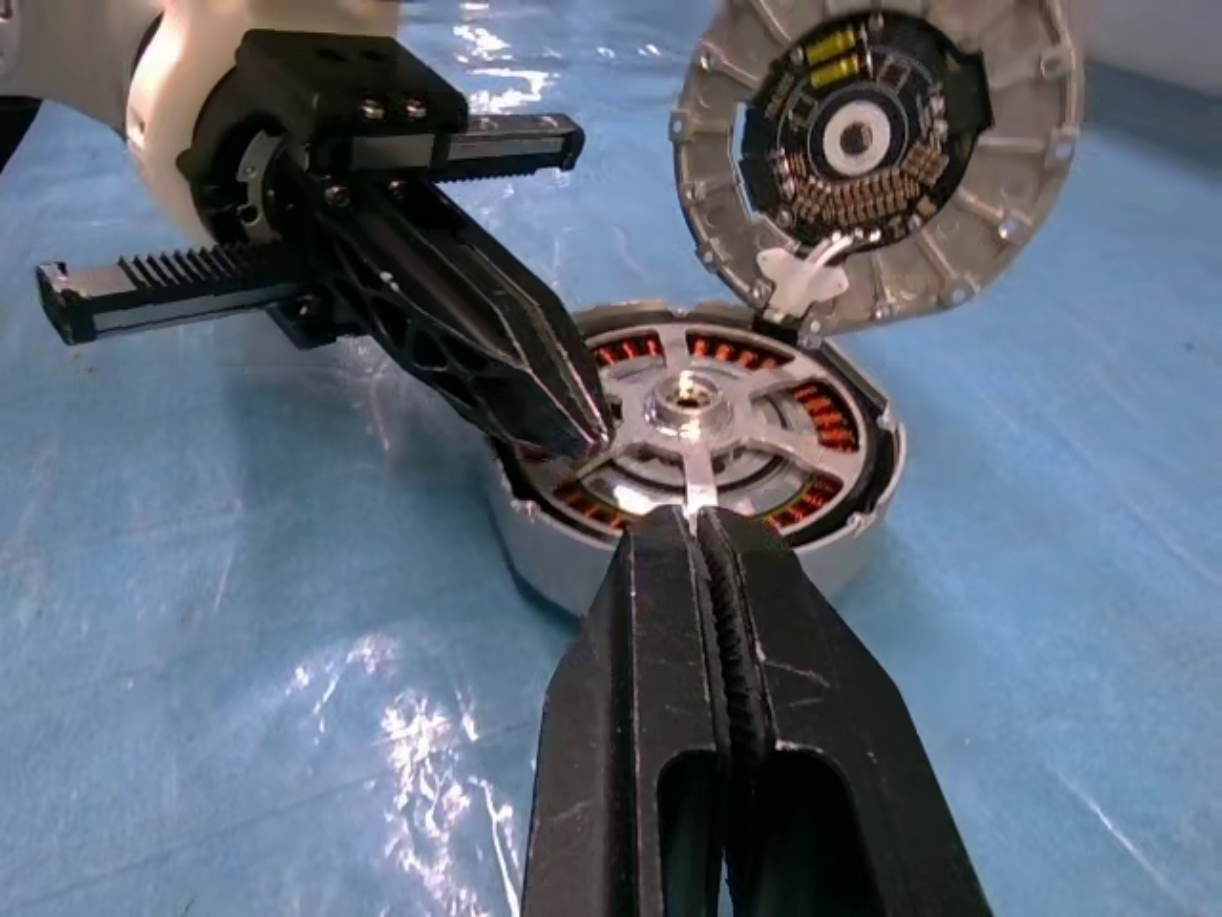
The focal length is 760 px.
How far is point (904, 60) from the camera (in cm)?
16.5
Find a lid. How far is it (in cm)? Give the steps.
Location: (875, 151)
Edge pixels: (676, 168), (1068, 168)
Size in pixels = 1068 - 676 = 392 px
True size: about 8.9 cm
Distance = focal length * true size / size in pixels = 760 * 8.9 / 392 = 17.3 cm
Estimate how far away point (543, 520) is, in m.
0.148
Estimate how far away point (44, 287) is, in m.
0.134
